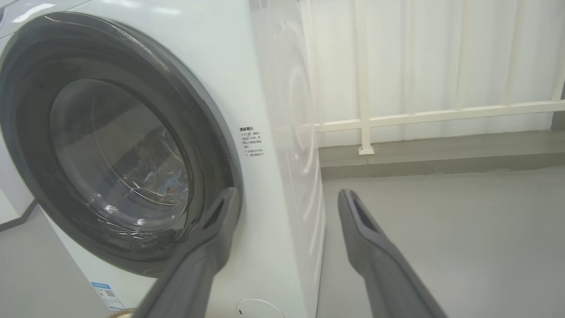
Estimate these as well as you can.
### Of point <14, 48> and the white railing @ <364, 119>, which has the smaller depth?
point <14, 48>

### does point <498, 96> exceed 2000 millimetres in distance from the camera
no

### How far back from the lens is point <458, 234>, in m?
0.76 metres

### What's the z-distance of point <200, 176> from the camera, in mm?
378 millimetres

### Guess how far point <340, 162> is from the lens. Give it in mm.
1221 millimetres

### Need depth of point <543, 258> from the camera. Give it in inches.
24 inches

